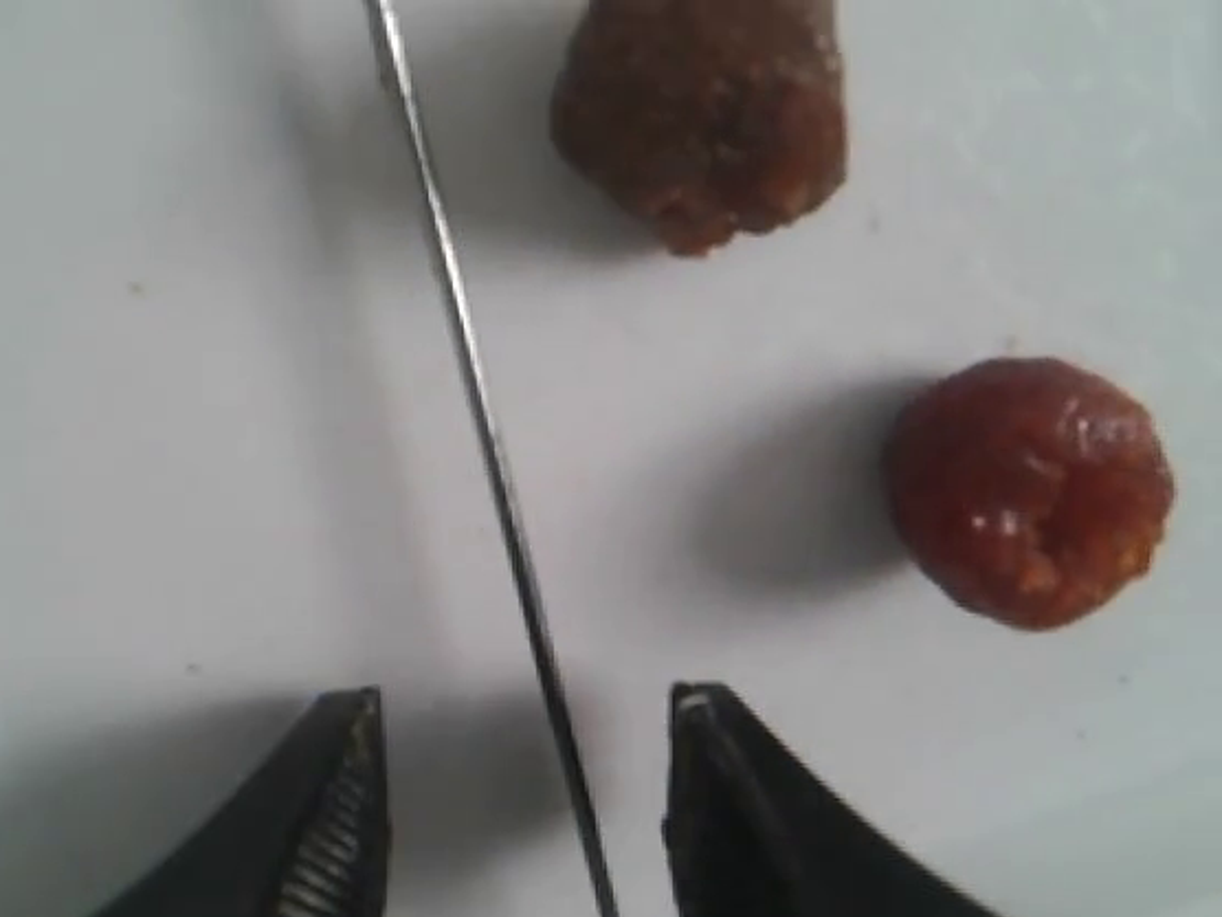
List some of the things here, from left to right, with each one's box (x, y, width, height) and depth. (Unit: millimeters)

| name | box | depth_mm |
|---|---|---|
| brown meatball | [552, 0, 294, 255] | 89 |
| brown meatball | [884, 358, 290, 273] | 107 |

